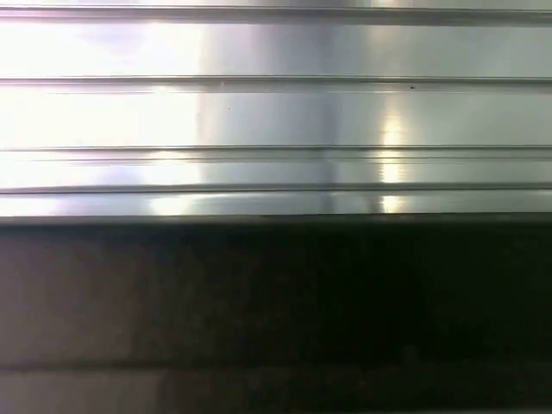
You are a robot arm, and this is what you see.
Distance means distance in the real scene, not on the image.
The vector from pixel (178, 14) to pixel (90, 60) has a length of 0.06 m.
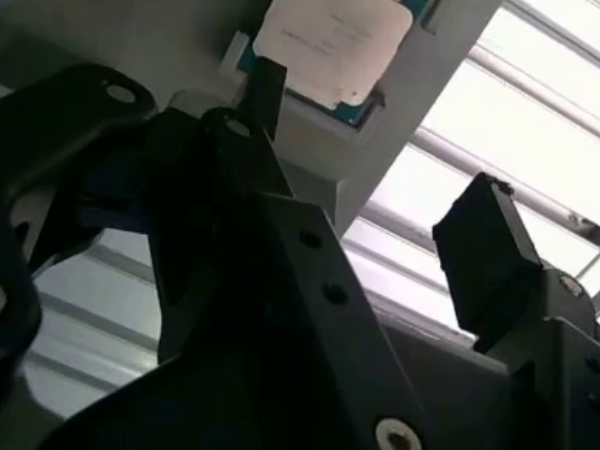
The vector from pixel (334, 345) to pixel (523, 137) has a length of 0.19 m.
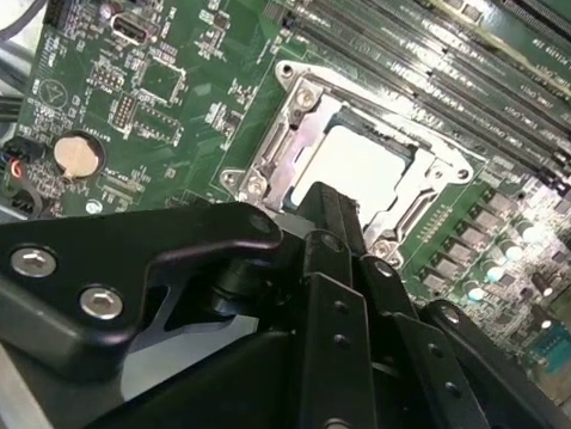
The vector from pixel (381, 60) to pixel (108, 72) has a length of 0.12 m.
